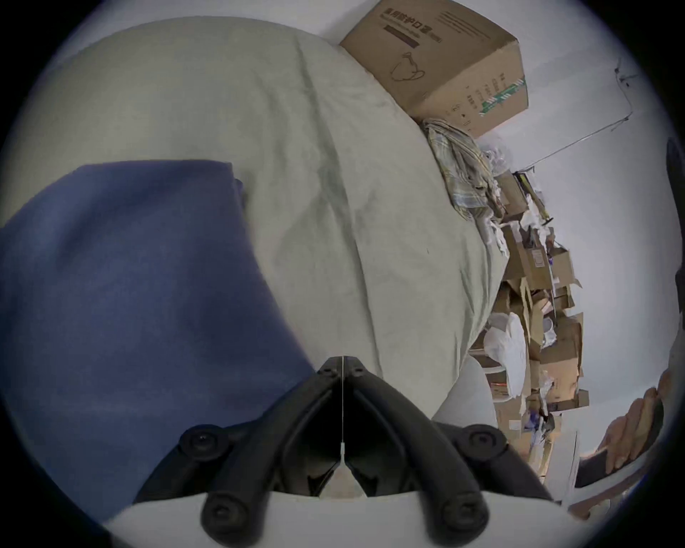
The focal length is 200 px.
### Tell me the distance from the viewpoint to the spot at [411, 258].
22.8 centimeters.

### Which lies at the greater depth: the spot at [227, 258] or the spot at [397, 186]?
The spot at [397, 186].

### What's the depth of the spot at [262, 169] in this frame?
14.5 centimeters.

### Estimate the true distance between the spot at [227, 258] and the spot at [227, 181].
5.7 centimeters.

### What's the distance to the spot at [227, 181] from the camera position?
11.7 centimeters.

